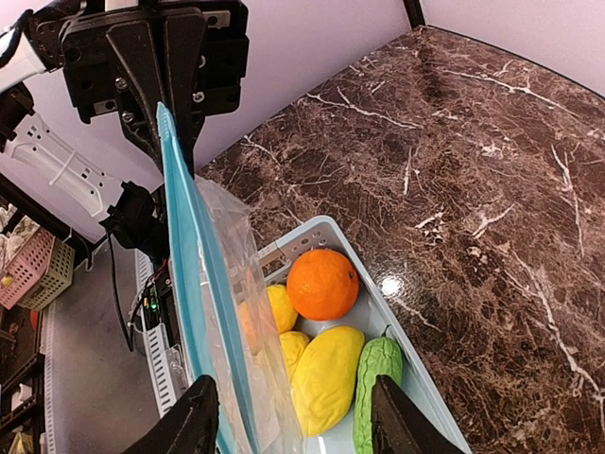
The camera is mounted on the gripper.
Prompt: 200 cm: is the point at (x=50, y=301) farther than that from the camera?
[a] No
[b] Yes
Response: [a] No

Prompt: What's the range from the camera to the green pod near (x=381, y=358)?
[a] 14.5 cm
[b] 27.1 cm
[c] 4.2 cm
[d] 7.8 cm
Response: [b] 27.1 cm

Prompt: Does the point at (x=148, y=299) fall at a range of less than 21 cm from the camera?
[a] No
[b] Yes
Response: [a] No

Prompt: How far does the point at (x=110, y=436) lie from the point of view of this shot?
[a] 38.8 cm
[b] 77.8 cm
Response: [a] 38.8 cm

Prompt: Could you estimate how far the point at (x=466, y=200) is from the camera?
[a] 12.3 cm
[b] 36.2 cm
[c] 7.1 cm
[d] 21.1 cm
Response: [b] 36.2 cm

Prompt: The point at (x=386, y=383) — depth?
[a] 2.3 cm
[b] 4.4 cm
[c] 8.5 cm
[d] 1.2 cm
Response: [c] 8.5 cm

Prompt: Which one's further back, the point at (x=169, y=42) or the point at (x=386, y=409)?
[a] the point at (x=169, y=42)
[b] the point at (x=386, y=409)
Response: [a] the point at (x=169, y=42)

